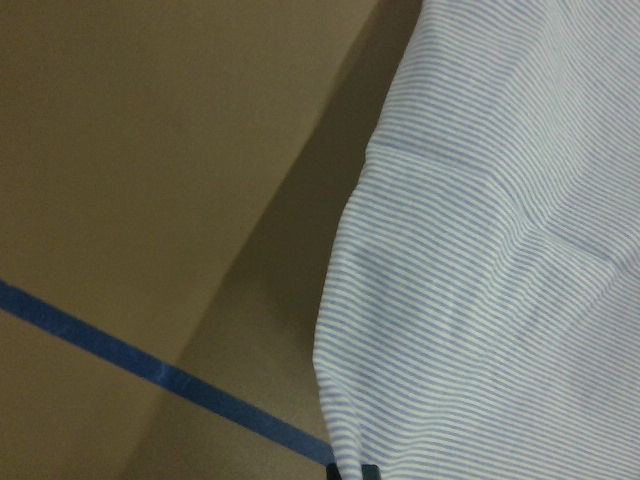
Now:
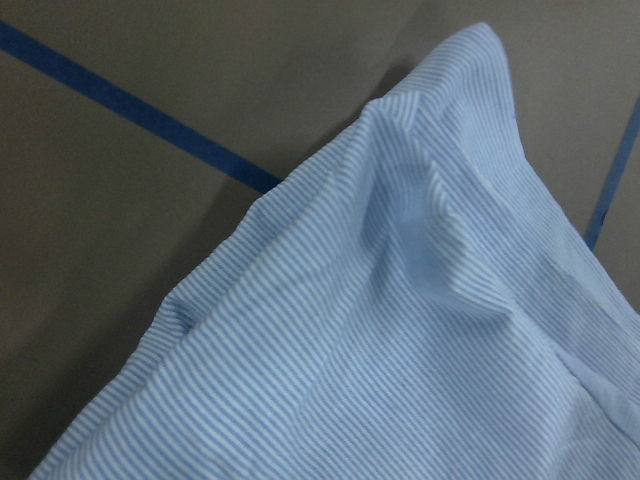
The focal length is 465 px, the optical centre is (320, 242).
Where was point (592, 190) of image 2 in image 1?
out of view
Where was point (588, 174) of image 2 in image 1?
out of view
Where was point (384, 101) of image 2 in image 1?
out of view
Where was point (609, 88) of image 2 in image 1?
out of view
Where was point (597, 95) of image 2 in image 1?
out of view
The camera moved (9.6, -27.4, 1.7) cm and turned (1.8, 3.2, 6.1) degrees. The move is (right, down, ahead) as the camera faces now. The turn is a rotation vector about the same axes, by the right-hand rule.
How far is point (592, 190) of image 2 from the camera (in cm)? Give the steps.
Match in image 1: out of view, so can't triangulate
Estimated depth ~ 26.8 cm
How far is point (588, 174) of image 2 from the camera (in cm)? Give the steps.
Match in image 1: out of view, so can't triangulate
Estimated depth ~ 26.7 cm
